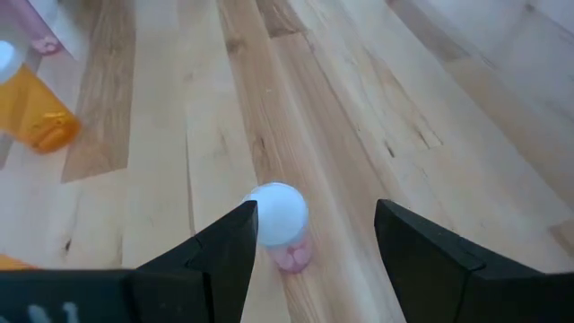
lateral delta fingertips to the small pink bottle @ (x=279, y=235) From here, 1.5 centimeters left.
